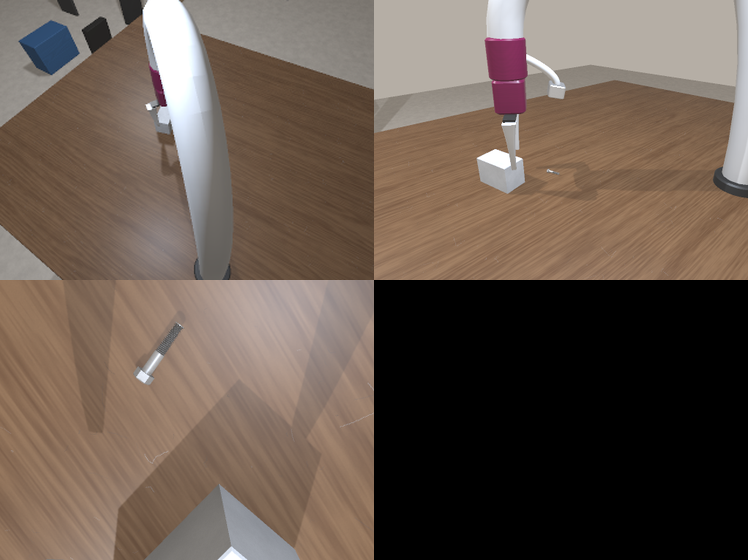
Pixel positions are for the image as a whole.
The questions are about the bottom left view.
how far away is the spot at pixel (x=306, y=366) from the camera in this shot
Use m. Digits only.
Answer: 0.177
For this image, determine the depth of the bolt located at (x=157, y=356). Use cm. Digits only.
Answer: 17.0
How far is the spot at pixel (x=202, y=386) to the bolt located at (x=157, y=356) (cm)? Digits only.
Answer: 2.5
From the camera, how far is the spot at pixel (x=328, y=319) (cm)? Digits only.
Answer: 17.3
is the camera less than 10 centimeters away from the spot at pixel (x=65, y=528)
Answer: no
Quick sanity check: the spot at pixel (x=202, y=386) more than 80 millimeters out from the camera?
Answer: yes
